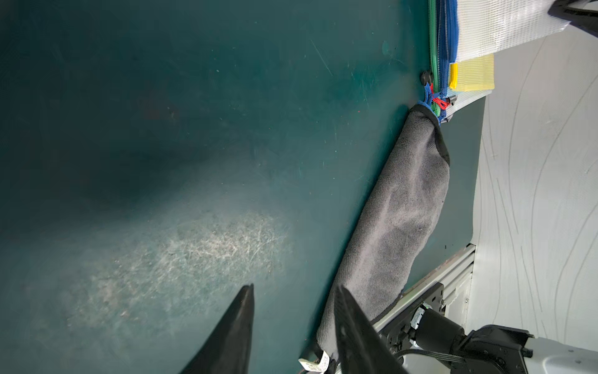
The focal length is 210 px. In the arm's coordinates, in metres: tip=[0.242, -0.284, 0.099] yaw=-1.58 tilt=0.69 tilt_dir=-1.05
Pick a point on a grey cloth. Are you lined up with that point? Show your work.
Grey cloth: at (398, 210)
Spot straight below the gripper: (232, 236)
Gap right in the picture ≈ 0.220 m
Gap up in the picture ≈ -0.012 m, ignoring height (the point only appears above the landing spot because of the viewpoint)
Picture right, in the arm's axes = (cos(yaw), sin(yaw)) = (cos(-1.58), sin(-1.58)) = (-0.009, -1.000)
Picture up, in the arm's axes = (-sin(yaw), cos(yaw)) = (1.000, -0.009)
Move = gap right · picture right + gap up · picture up = 0.220 · (-0.009, -1.000) + (-0.012) · (1.000, -0.009) = (-0.014, -0.220) m
Target = tip + move = (0.242, -0.284) + (-0.014, -0.220) = (0.228, -0.504) m
Length of the move = √((-0.014)² + (-0.220)²) = 0.220 m
Lined up (within 0.02 m)? 0.220 ≥ 0.02, so no
